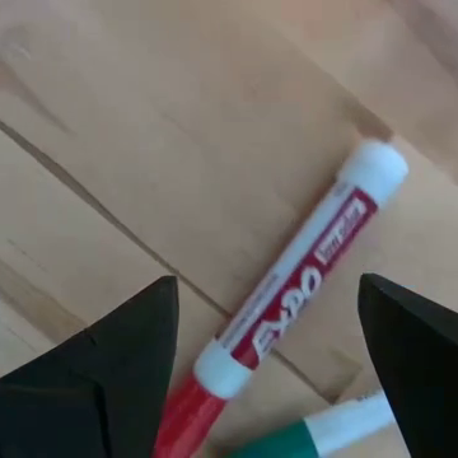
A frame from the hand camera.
Operator: Please report the left/right offset of the green-capped marker at (311,430) from the gripper. Tell me briefly.
Robot: About 13 millimetres right.
Operator: Camera frame question: should the TCP go up or down to point at the green-capped marker at (311,430)? Tell me briefly.
Robot: Down, toward the green-capped marker at (311,430).
Operator: How far does the hand have to reach forward to get level with the green-capped marker at (311,430)? Tell me briefly.
Robot: About 5 millimetres along the axis.
